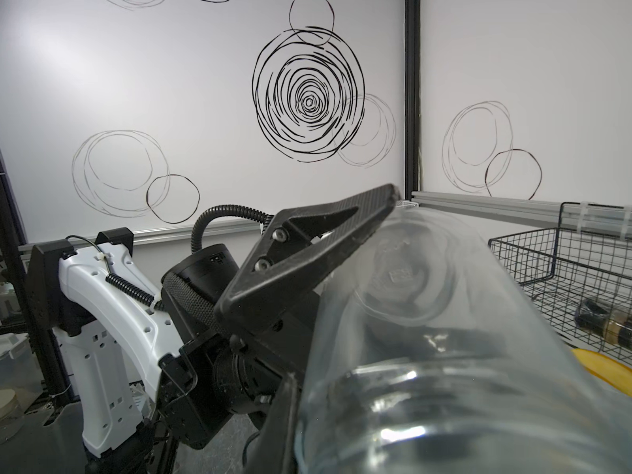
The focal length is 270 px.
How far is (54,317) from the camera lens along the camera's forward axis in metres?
0.319

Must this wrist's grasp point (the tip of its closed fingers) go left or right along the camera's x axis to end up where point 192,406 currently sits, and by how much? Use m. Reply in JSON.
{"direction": "left", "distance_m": 0.097}

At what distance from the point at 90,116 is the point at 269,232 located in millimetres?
714

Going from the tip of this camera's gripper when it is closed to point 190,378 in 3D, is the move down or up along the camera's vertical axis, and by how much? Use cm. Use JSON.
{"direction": "down", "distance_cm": 5.7}

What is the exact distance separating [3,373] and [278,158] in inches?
32.50

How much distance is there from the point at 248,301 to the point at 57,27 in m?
0.816

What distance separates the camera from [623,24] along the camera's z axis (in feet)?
1.222

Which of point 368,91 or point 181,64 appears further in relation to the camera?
point 368,91

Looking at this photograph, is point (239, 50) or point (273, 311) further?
point (239, 50)

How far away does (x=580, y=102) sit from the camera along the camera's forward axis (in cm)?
42.9

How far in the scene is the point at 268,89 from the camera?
2.252 ft

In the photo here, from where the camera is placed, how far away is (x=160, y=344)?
0.247 m

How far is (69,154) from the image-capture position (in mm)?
603

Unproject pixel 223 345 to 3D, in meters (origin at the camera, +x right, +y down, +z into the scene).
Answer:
(-0.075, 0.082, 0.215)

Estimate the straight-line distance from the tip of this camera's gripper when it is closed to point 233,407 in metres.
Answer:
0.148

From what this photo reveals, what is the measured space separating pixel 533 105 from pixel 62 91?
3.185 feet

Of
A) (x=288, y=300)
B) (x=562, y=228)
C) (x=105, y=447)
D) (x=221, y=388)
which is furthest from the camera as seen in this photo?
(x=562, y=228)

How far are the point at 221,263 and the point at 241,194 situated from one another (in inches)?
20.93

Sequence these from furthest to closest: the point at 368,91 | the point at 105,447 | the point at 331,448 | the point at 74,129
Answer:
1. the point at 368,91
2. the point at 74,129
3. the point at 105,447
4. the point at 331,448

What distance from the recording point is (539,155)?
49.8cm

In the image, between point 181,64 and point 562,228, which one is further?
point 181,64

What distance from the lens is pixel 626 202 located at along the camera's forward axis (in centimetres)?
39.2

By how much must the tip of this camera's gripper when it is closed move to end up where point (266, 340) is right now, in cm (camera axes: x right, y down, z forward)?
(-2.4, -0.5, 2.8)

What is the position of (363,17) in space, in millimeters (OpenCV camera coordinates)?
(130, -557, 716)

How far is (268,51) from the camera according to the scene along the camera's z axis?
26.42 inches

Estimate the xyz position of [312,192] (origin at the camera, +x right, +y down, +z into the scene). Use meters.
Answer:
(-0.011, -0.121, 0.765)

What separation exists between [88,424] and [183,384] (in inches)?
12.41
